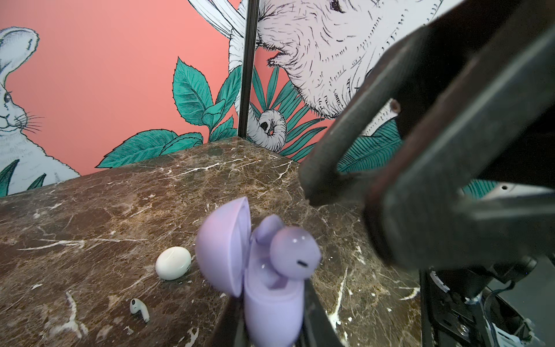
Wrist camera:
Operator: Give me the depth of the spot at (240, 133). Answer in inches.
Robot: 37.0 inches.
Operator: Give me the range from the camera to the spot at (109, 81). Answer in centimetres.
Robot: 48.7 centimetres.
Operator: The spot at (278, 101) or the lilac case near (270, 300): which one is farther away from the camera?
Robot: The spot at (278, 101).
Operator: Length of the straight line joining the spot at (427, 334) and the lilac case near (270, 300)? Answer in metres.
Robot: 0.373 metres.
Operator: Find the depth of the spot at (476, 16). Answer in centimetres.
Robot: 6.7 centimetres.
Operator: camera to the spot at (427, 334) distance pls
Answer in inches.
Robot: 11.2 inches.
